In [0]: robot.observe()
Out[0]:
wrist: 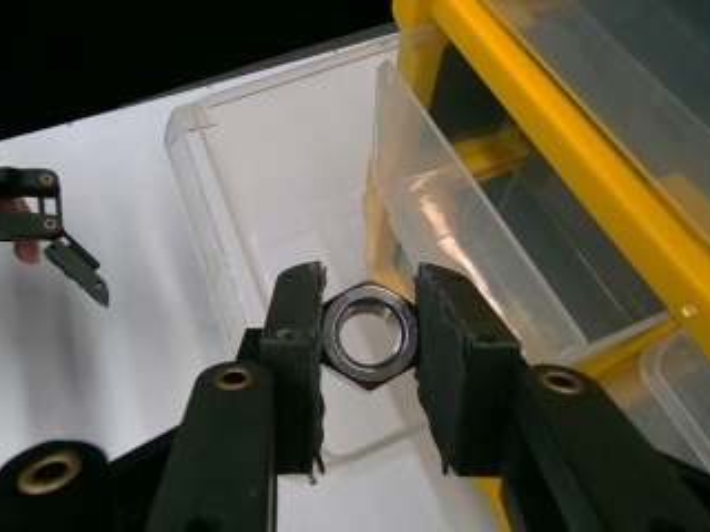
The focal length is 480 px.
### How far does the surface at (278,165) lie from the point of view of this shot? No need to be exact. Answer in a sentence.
From the lens, the surface at (278,165) is about 19 centimetres away.

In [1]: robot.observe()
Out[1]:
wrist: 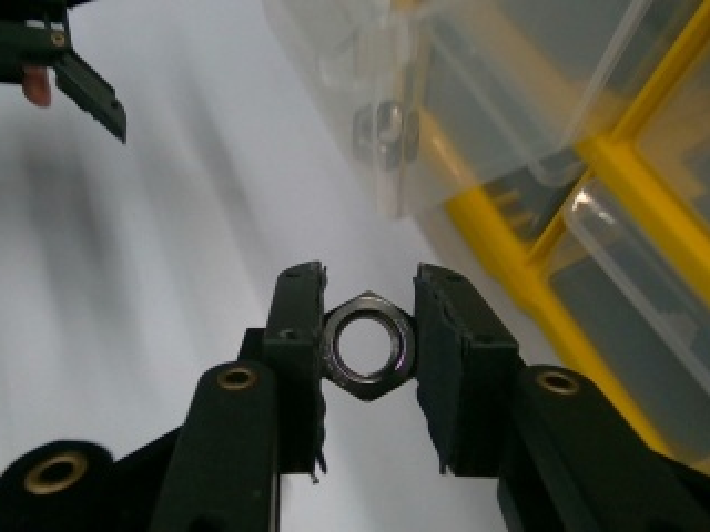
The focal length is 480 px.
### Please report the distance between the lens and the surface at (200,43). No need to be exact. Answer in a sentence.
The distance between the lens and the surface at (200,43) is 37 centimetres.

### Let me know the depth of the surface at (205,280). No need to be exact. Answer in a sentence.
By my estimate, the surface at (205,280) is 28 centimetres from the camera.

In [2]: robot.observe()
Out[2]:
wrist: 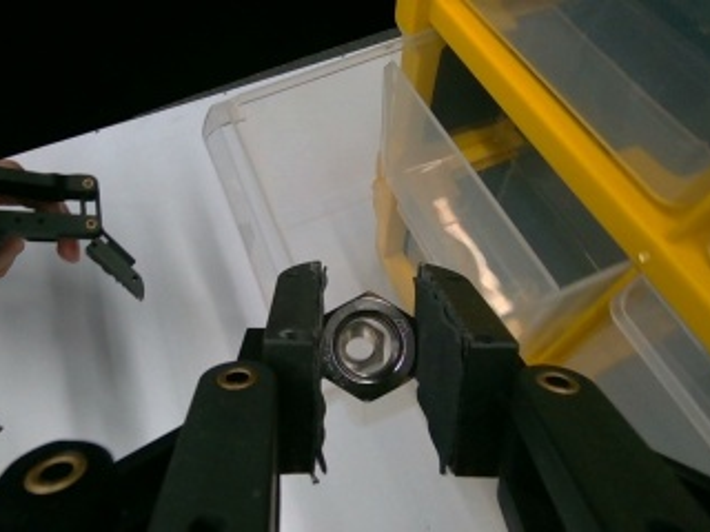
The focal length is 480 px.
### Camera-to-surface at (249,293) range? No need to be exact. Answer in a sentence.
The depth at the surface at (249,293) is 36 centimetres.

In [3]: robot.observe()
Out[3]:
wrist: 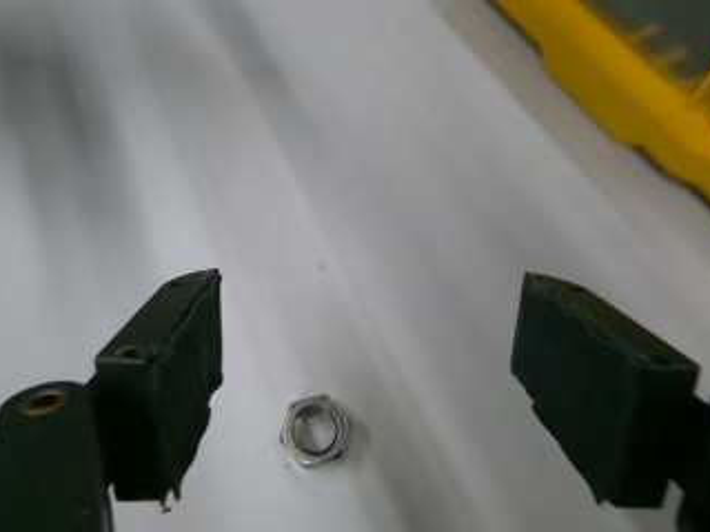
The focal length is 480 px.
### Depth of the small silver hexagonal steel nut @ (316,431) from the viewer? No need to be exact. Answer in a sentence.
The camera sees the small silver hexagonal steel nut @ (316,431) at a depth of 16 centimetres.

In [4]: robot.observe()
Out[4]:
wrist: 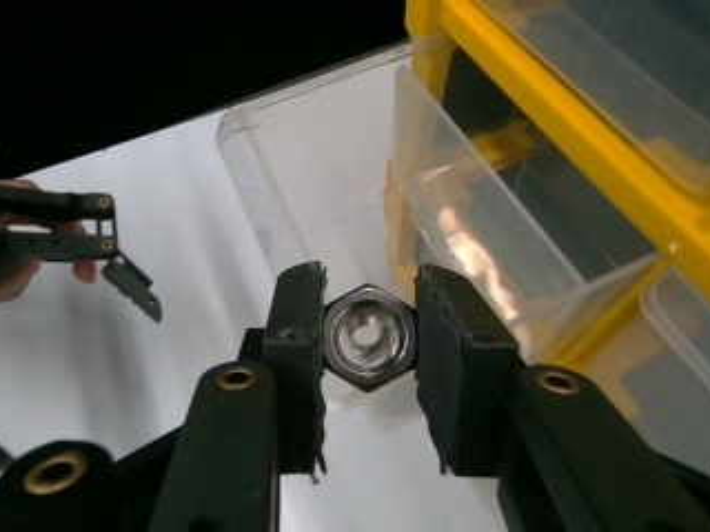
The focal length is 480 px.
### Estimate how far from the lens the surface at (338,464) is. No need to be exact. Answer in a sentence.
The distance from the camera to the surface at (338,464) is 30 centimetres.

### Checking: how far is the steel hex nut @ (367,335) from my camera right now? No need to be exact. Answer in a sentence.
The image puts the steel hex nut @ (367,335) at a depth of 9 centimetres.

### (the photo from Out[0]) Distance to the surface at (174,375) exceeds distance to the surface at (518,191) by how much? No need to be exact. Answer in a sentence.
Taking the surface at (518,191) as the reference, the surface at (174,375) is farther away by 6 centimetres.

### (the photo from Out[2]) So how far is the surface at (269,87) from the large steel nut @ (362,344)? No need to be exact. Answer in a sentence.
The surface at (269,87) and the large steel nut @ (362,344) sit about 13 centimetres from each other.

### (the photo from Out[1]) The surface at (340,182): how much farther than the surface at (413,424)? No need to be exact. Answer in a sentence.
Subtracting the depth of the surface at (413,424) from that of the surface at (340,182) gives 7 centimetres.

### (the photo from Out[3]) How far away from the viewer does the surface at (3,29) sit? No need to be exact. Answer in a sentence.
Measured from the camera, the surface at (3,29) is 26 centimetres away.

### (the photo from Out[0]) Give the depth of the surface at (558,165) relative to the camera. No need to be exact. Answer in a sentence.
Looking through the camera, the surface at (558,165) is about 13 centimetres away.

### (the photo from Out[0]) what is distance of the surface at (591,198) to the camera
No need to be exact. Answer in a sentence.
The camera sees the surface at (591,198) at a depth of 12 centimetres.

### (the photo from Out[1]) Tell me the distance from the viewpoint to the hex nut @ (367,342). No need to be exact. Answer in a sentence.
Relative to the camera, the hex nut @ (367,342) sits at a depth of 27 centimetres.

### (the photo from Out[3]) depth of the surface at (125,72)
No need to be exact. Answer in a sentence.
From the lens, the surface at (125,72) is about 24 centimetres away.

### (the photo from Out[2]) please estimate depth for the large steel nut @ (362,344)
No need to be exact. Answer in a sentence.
From where the picture was taken, the large steel nut @ (362,344) is about 10 centimetres away.

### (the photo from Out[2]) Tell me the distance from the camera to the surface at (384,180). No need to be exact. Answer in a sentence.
The estimated depth of the surface at (384,180) from the camera is 25 centimetres.

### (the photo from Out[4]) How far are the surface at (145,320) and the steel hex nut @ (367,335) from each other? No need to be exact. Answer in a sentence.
From the surface at (145,320) to the steel hex nut @ (367,335) it is 30 centimetres.

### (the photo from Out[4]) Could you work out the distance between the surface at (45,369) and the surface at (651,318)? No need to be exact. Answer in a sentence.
Going straight from the surface at (45,369) to the surface at (651,318) covers 36 centimetres.

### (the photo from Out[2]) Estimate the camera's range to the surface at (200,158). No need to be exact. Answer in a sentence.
The camera sees the surface at (200,158) at a depth of 42 centimetres.

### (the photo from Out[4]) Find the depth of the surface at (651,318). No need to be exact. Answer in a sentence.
The depth at the surface at (651,318) is 14 centimetres.

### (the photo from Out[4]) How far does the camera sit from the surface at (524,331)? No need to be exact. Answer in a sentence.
The depth at the surface at (524,331) is 15 centimetres.

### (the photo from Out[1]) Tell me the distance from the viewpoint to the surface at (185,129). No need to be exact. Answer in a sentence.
Seen from the camera, the surface at (185,129) lies at a depth of 33 centimetres.

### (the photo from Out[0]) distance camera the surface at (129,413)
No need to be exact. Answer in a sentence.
Along the camera's viewing axis, the surface at (129,413) is 29 centimetres out.

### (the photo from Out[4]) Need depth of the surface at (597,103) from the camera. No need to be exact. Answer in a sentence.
Looking through the camera, the surface at (597,103) is about 14 centimetres away.

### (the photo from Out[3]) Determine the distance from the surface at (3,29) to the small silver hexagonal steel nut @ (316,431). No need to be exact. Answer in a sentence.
The distance of the surface at (3,29) from the small silver hexagonal steel nut @ (316,431) is about 29 centimetres.

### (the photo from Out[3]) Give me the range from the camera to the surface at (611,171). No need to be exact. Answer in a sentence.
The image puts the surface at (611,171) at a depth of 20 centimetres.

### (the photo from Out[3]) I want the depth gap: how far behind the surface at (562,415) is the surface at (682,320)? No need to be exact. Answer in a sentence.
Compared with the surface at (562,415), the surface at (682,320) is farther from the lens by 9 centimetres.

